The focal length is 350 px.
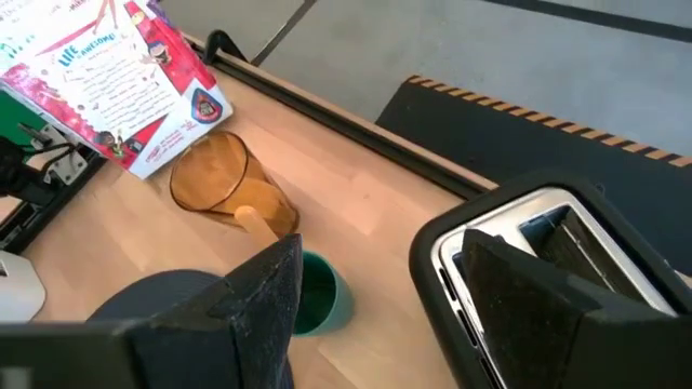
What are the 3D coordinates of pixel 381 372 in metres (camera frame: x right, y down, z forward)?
(0.039, 0.191, 0.370)

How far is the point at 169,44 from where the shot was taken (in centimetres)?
44.5

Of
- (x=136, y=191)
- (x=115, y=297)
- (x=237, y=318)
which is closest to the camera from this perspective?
(x=237, y=318)

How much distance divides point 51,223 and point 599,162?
1.49 meters

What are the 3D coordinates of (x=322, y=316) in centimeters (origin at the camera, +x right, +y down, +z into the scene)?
(-2.5, 14.2, 40.2)

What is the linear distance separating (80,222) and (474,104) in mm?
1317

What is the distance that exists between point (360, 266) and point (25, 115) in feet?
2.65

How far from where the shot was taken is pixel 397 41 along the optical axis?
1.68 meters

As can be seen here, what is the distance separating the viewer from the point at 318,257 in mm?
334

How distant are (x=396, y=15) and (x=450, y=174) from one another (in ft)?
5.26

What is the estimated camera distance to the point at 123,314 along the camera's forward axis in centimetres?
49.0

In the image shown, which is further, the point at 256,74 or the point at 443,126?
the point at 443,126

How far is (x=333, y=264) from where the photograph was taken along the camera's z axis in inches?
17.17

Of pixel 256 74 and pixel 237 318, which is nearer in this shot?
pixel 237 318

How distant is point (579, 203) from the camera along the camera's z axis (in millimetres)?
214

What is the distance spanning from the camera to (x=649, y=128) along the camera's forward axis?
3.895ft

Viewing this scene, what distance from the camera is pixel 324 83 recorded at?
1692 millimetres
